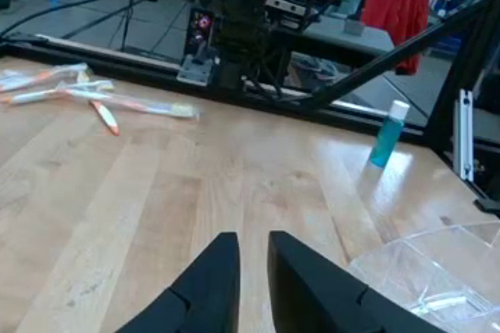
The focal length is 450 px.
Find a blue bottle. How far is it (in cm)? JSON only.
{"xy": [389, 135], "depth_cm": 61.8}
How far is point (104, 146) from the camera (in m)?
0.510
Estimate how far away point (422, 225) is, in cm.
49.8
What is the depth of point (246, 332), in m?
0.303
